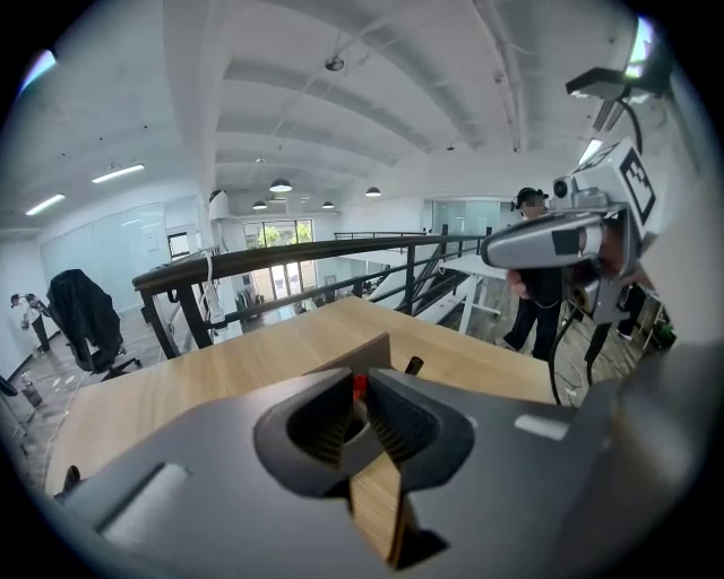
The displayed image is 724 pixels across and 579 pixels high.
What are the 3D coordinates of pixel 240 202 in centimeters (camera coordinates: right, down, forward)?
(-411.5, -298.9, 480.3)

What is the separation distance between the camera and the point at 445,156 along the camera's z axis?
3.819 meters

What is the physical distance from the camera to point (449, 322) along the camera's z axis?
72.27 inches

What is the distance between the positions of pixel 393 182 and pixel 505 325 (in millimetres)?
5268

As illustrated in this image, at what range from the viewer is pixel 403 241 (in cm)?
113.8

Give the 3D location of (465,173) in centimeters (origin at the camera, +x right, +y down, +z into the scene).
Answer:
(289.1, -318.9, 371.1)

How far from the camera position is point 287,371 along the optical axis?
1.198 ft

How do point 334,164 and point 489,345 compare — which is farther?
point 334,164

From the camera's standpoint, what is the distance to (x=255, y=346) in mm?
450

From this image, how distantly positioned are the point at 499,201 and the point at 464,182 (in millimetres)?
1605

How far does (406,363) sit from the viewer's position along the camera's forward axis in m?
0.383

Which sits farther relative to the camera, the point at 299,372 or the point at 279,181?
the point at 279,181

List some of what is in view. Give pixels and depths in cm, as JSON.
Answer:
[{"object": "red-tipped pen", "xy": [360, 386], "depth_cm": 9.8}]

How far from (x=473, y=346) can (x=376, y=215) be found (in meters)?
6.261

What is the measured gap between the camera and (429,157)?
4082 millimetres

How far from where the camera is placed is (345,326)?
56.3cm

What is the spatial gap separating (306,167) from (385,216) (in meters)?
3.067

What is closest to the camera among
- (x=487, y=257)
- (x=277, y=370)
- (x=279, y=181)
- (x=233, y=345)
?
(x=487, y=257)
